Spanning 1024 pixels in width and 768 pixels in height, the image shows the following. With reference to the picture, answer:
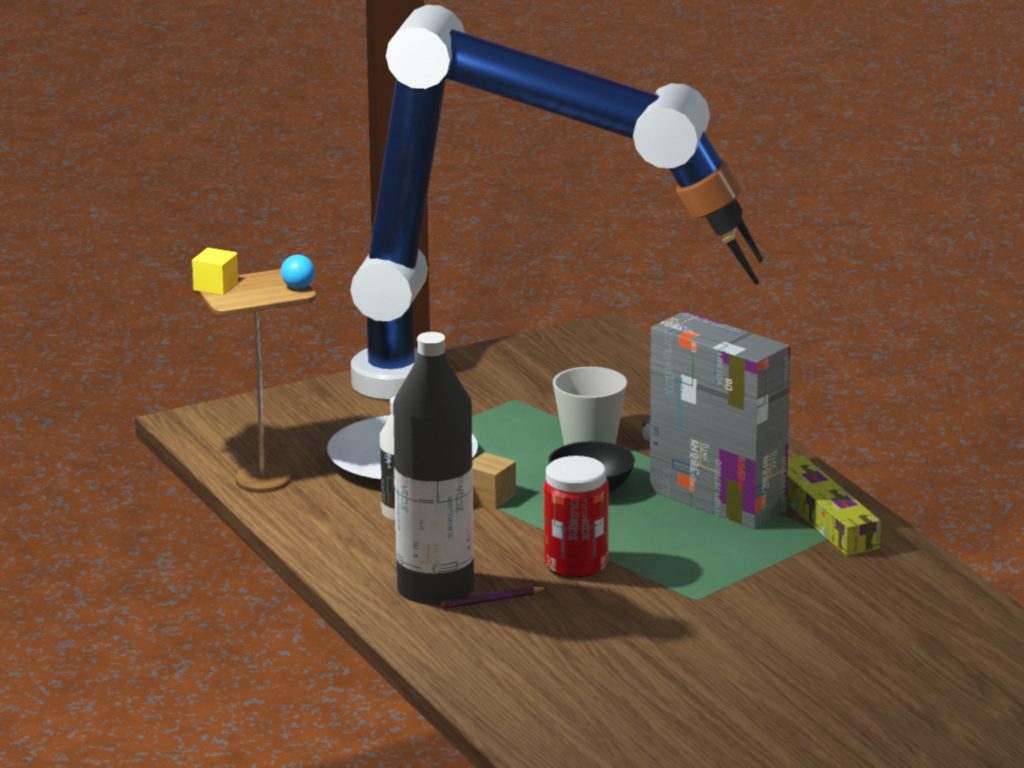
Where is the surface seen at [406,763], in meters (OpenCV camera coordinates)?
(-0.154, 0.552, 5.749)

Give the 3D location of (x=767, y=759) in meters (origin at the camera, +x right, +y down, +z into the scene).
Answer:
(0.268, 0.394, 4.146)

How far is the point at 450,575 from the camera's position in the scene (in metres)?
4.457

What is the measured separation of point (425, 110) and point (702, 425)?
0.537 metres

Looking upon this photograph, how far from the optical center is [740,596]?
448.0 centimetres

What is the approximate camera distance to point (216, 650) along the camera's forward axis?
19.903ft

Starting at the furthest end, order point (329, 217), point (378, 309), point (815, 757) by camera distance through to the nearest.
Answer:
point (329, 217) > point (378, 309) > point (815, 757)

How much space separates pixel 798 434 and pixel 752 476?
2157 millimetres

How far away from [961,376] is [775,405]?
2.419 metres

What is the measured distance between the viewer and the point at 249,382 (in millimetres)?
6965

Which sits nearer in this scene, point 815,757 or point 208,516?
point 815,757

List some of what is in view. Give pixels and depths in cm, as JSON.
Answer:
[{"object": "bottle", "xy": [433, 479], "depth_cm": 440.2}, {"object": "box", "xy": [719, 418], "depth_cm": 461.2}]

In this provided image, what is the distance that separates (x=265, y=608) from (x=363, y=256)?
56.14 inches

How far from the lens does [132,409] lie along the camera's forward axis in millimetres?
6866

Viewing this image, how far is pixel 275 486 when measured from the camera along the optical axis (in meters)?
4.733

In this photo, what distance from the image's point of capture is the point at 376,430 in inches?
191.24

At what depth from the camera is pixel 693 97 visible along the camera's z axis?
4773 millimetres

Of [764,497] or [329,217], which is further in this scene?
[329,217]
